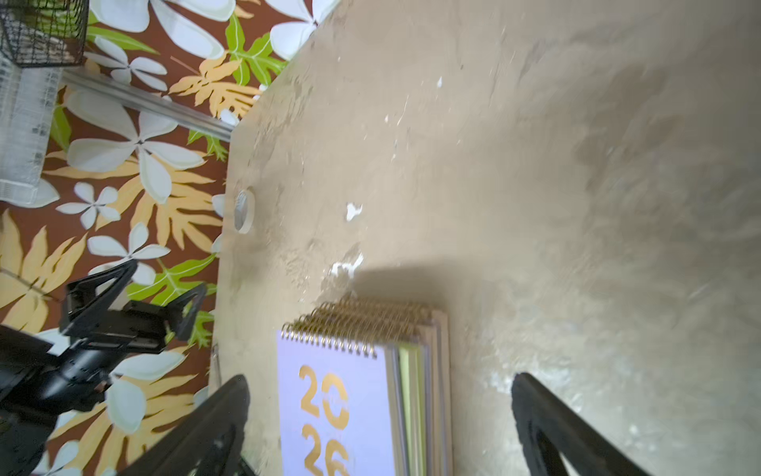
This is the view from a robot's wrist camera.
The end effector points straight at the calendars located at (342,403) after shifting 28 mm to the left and 105 mm down.
Along the tool axis, the calendars located at (342,403) sits beyond the tool tip by 64 mm.
